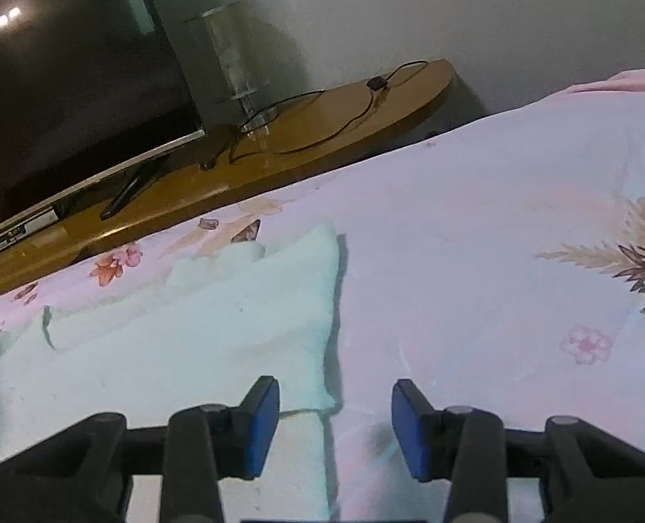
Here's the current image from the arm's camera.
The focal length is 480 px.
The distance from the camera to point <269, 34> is 1.003 m.
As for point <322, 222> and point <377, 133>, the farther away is point <377, 133>.
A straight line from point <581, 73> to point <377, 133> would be 0.703 m long.
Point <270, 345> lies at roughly 0.275 m from the camera.
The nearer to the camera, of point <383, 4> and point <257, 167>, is point <257, 167>.
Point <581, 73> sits 1.059 m from the camera.
